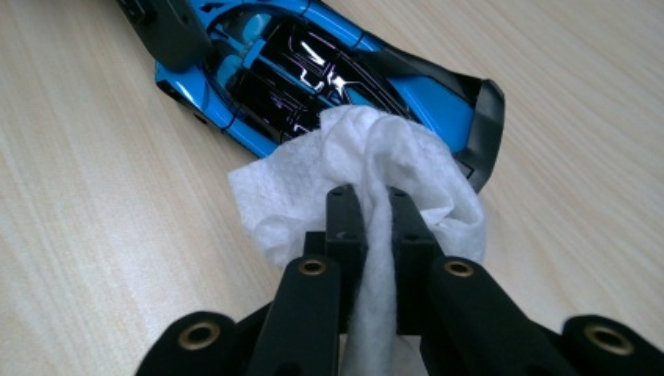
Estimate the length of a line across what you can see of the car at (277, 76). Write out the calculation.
Real span ≈ 14.1 cm
Opposite edges: (153, 57), (503, 112)
Span in the image = √((503 - 153)² + (112 - 57)²) = 354 px
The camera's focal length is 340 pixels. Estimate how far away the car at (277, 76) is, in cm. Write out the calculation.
Depth = focal length · real span / span in the image = 340 · 14.1 / 354 = 13.5 cm
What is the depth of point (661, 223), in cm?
16.6
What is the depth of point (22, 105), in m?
0.15
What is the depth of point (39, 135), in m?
0.14
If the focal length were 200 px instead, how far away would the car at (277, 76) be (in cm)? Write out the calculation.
Depth = focal length · real span / span in the image = 200 · 14.1 / 354 = 8.0 cm
